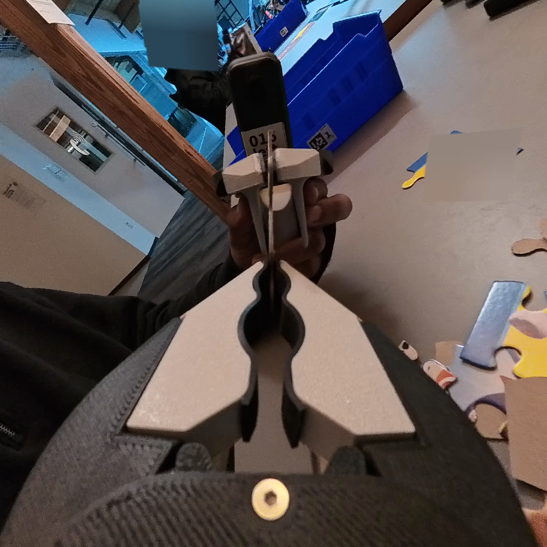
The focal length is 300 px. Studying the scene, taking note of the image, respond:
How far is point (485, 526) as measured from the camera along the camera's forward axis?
48mm

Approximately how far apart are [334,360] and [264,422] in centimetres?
21.7

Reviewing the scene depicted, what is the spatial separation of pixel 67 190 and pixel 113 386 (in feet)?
15.091

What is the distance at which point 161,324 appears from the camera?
0.421 metres

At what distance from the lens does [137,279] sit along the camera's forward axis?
13.655 ft

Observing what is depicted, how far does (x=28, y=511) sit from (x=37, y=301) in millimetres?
417

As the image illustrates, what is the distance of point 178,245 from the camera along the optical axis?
3.775m

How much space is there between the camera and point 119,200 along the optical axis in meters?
4.443

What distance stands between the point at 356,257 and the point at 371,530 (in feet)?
0.933

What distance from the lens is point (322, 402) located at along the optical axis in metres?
0.068

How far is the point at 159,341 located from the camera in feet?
0.281

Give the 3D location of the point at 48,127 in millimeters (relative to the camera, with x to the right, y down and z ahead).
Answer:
(-2905, -1863, 4039)

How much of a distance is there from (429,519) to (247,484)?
0.029 meters

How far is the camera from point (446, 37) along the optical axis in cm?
46.6

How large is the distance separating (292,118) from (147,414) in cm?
46.9

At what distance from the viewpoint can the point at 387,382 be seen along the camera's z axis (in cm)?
7.3

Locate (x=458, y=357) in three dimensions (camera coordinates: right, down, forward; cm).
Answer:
(11.7, 5.4, 18.9)

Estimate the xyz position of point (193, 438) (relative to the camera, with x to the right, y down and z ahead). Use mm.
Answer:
(-17, 35, 62)
